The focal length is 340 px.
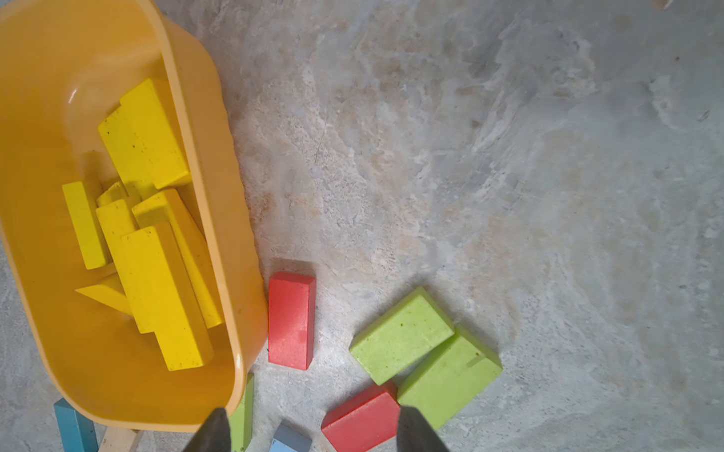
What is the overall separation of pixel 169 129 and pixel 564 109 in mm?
221

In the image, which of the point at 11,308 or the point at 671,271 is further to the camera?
the point at 11,308

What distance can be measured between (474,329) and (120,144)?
0.864ft

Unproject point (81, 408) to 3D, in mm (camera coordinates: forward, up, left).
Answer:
(211, -119, 197)

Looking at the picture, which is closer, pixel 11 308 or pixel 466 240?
pixel 466 240

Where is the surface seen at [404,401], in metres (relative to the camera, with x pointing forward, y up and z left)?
(0.222, -0.105, -0.025)

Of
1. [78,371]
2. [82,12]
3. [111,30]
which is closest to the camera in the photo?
[82,12]

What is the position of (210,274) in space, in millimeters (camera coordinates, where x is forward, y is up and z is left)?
(218, -31, 104)

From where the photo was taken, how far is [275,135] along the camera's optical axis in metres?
0.216

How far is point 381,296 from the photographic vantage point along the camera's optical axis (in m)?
0.226

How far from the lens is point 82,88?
22.6 centimetres

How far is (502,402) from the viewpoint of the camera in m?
0.227

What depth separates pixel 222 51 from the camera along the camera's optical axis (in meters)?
0.210

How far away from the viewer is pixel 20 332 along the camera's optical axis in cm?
30.0

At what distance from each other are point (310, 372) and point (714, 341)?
8.97 inches

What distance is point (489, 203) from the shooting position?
0.671ft

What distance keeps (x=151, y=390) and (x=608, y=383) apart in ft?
0.960

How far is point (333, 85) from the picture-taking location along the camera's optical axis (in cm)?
20.4

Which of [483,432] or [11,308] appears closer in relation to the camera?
[483,432]

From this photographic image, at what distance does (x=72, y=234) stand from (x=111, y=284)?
0.052 m

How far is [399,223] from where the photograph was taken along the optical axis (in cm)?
21.5

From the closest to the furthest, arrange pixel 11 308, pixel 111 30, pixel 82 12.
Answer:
pixel 82 12 < pixel 111 30 < pixel 11 308
